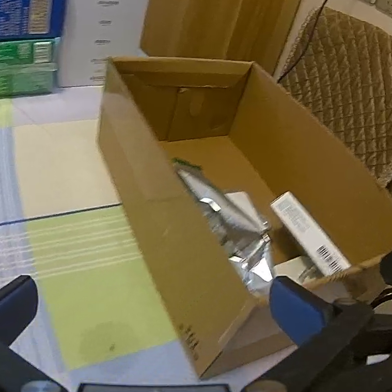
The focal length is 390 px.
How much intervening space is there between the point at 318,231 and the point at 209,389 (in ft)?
1.130

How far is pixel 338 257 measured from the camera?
0.363 meters

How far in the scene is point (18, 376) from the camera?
0.200ft

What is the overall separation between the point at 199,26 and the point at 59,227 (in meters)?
0.649

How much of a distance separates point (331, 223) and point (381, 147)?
429 mm

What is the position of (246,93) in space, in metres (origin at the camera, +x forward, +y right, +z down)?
(0.539, 0.074, -0.146)

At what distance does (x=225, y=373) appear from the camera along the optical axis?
12.49 inches

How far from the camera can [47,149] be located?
471 mm

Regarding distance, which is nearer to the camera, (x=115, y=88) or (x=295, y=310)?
(x=295, y=310)

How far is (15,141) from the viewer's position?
46.5 cm

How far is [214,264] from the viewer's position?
25.7 cm

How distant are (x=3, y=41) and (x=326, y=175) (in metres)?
0.469

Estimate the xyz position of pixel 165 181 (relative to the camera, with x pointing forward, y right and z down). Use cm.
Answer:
(31.1, -2.5, -1.2)

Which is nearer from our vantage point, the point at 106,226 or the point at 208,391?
the point at 208,391

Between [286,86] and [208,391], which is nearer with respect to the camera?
[208,391]

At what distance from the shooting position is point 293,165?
48.0 cm

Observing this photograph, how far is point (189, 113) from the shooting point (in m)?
0.528
